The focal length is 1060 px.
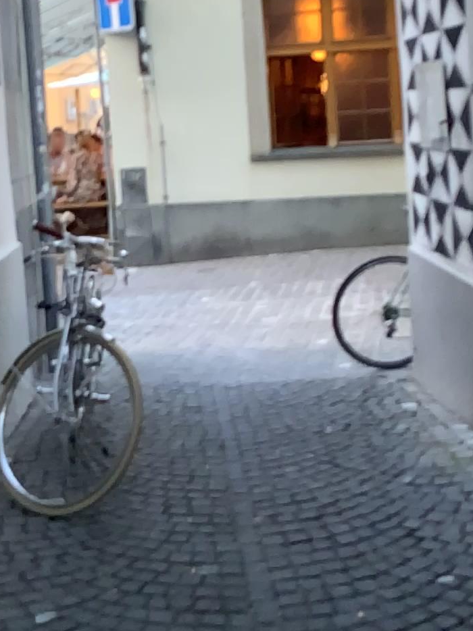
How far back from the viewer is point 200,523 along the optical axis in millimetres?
3885

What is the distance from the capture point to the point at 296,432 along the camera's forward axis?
16.2 ft

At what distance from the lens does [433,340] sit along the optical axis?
485 centimetres

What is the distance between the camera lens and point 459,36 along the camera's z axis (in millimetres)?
4311

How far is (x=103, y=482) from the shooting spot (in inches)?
165

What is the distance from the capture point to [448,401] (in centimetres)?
482

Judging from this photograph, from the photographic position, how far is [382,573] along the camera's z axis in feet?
11.1
